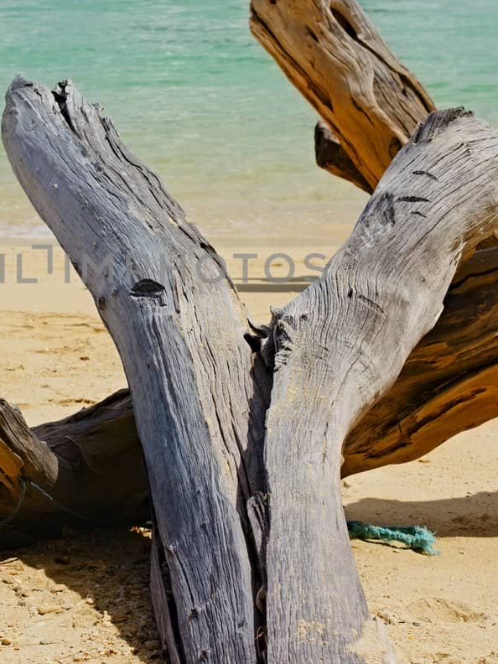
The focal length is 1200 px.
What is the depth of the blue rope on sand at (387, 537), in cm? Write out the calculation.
Edges: (347, 523), (435, 542)
Physical span ≈ 27.1 cm
Apparent span = √((435 - 347)² + (542 - 523)²) = 90 px
Distance from the camera = focal length × physical span / apparent span = 1200 × 27.1 / 90 = 361.3 cm
